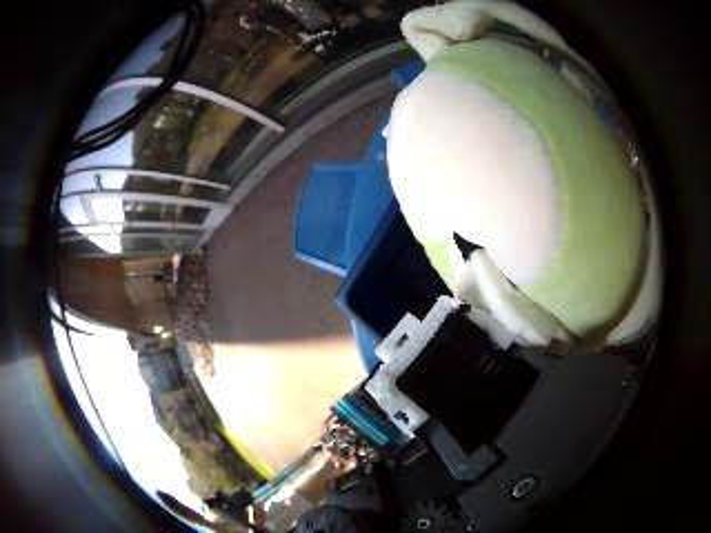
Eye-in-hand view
Tell me: pixel x=305, y=223 or pixel x=338, y=149, which is nearer the camera?
It looks like pixel x=305, y=223 is nearer.
Tell me: pixel x=343, y=109 or pixel x=356, y=394, which is nearer the camera?
It looks like pixel x=356, y=394 is nearer.
Tell me: pixel x=223, y=247 or pixel x=318, y=141, which is nearer the camera?
It looks like pixel x=318, y=141 is nearer.
Is distance camera to pixel x=278, y=340 smaller than 30 inches?
nope
If you stretched a string from pixel x=318, y=141 straight to pixel x=356, y=394, how long would it be in inches?
Best guess: 65.2 inches.
